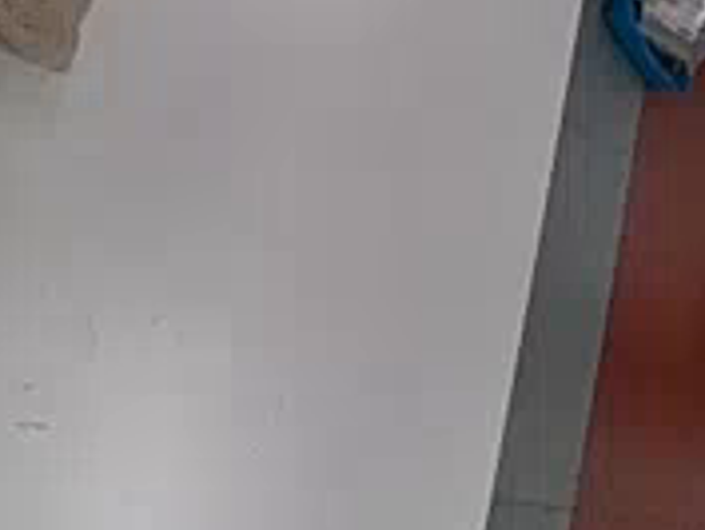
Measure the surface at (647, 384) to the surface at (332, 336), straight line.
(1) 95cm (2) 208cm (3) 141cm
2
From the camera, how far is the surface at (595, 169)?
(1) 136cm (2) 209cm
2
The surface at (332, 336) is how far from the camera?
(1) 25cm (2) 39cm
2
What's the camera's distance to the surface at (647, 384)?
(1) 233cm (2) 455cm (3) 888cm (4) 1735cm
1
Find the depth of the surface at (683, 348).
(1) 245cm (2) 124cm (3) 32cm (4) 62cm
1
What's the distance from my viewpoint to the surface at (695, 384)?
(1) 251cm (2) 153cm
1
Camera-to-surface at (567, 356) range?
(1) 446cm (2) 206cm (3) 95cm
2
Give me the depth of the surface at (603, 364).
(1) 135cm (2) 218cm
2
